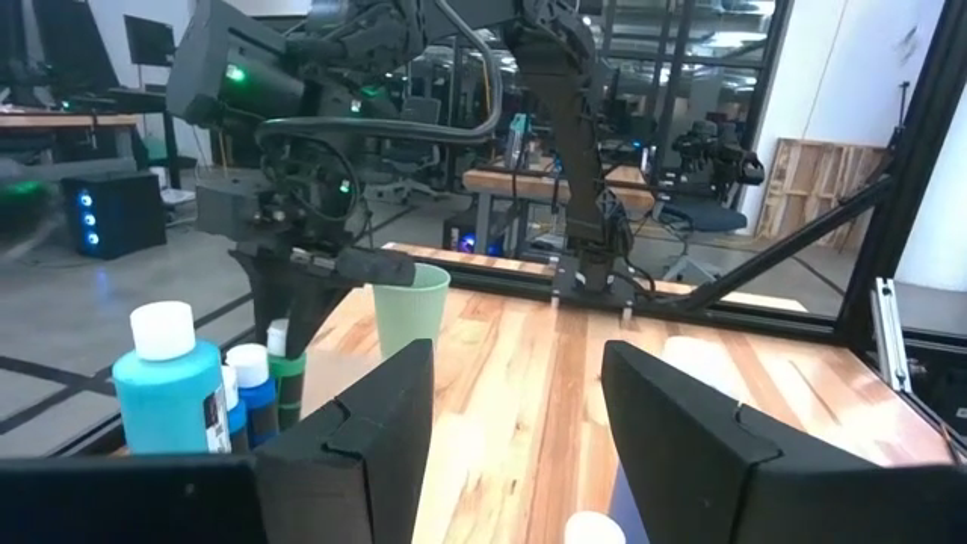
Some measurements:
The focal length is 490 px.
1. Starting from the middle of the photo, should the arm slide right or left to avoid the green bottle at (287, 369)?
right
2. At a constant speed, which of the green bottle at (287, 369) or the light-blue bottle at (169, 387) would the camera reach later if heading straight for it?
the green bottle
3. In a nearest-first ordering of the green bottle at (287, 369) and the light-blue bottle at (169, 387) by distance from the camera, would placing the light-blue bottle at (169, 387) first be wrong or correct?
correct
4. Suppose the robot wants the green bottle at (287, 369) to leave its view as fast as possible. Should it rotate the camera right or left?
right
